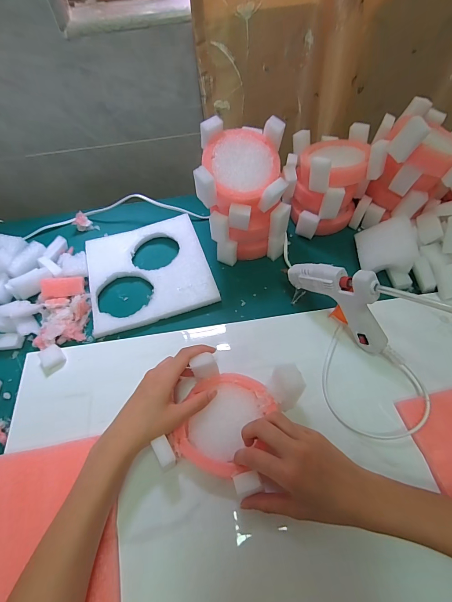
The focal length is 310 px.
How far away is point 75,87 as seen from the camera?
53.5 cm

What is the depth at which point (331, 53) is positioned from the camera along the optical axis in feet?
1.606

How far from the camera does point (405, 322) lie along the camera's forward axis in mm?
399

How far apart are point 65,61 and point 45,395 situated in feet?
1.689

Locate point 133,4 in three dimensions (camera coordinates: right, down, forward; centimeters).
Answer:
(-14.6, -46.6, 49.1)

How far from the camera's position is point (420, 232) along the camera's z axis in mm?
461

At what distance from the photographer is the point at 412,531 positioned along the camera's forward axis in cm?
25.4

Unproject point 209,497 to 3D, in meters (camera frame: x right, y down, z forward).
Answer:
(-0.016, 0.197, 0.312)

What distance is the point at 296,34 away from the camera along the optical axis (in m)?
0.515

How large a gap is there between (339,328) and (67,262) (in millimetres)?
408

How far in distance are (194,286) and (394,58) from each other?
555mm

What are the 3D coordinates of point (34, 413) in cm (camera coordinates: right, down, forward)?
(-22.7, 13.3, 36.9)

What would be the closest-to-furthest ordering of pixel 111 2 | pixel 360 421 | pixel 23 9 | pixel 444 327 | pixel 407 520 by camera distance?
pixel 407 520
pixel 360 421
pixel 444 327
pixel 23 9
pixel 111 2

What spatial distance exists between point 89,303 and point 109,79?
0.396 metres

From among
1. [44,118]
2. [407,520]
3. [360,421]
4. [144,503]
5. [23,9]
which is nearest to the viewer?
[407,520]

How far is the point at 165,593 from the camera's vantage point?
0.904 ft

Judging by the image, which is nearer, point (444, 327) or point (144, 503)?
point (144, 503)

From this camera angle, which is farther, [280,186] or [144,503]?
[280,186]

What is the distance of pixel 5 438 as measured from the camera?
1.169ft

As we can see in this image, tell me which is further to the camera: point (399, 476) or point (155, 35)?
point (155, 35)

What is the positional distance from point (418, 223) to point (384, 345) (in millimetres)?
217

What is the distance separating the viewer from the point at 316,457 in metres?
0.273

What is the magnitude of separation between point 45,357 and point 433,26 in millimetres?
802
